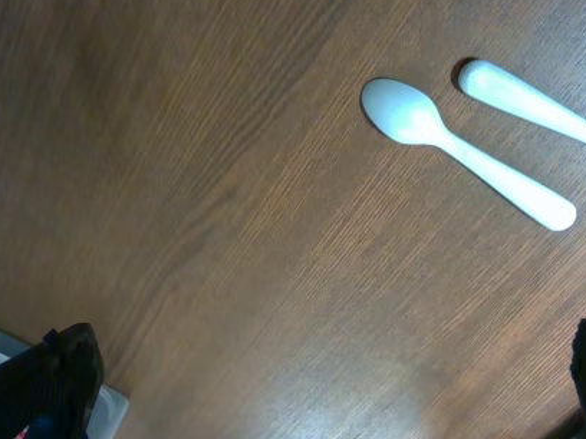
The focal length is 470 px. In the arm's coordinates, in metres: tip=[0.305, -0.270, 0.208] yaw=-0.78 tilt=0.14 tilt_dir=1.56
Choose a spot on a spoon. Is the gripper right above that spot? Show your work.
Spoon: at (401, 109)
Spot straight below the gripper: (359, 125)
Offset right in the picture ≈ 0.025 m
Offset up in the picture ≈ 0.013 m
Picture right, in the arm's axes = (cos(yaw), sin(yaw)) = (cos(-0.78), sin(-0.78)) = (0.711, -0.703)
Picture up, in the arm's axes = (-sin(yaw), cos(yaw)) = (0.703, 0.711)
Move = offset right · picture right + offset up · picture up = 0.025 · (0.711, -0.703) + 0.013 · (0.703, 0.711) = (0.027, -0.008) m
Target = tip + move = (0.305, -0.270) + (0.027, -0.008) = (0.332, -0.278) m
Distance to move = √(0.027² + (-0.008)²) = 0.028 m
Lined up (within 0.02 m)? 0.028 ≥ 0.02, so no
